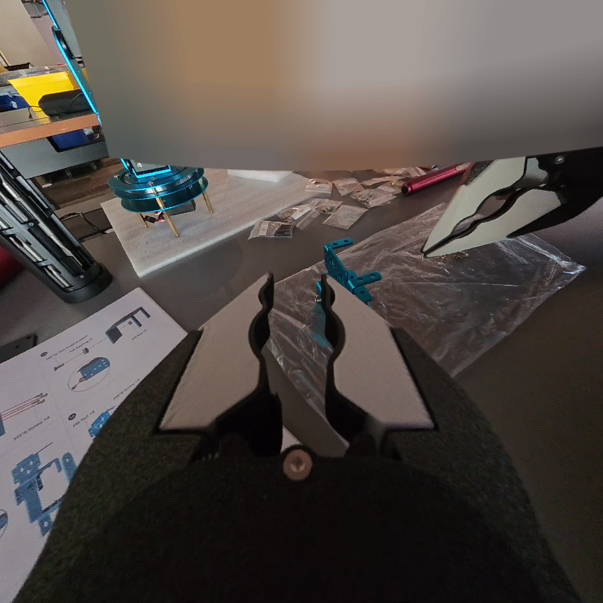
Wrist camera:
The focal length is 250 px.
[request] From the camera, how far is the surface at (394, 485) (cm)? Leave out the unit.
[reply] 4.9
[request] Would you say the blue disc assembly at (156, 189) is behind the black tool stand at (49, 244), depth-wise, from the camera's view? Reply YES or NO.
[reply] YES
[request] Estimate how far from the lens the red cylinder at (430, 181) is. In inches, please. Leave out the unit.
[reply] 15.0
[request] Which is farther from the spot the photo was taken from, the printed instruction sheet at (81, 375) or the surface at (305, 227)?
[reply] surface at (305, 227)
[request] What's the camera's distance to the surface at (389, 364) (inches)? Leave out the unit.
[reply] 3.1
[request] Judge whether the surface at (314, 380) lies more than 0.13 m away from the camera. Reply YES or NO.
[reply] YES
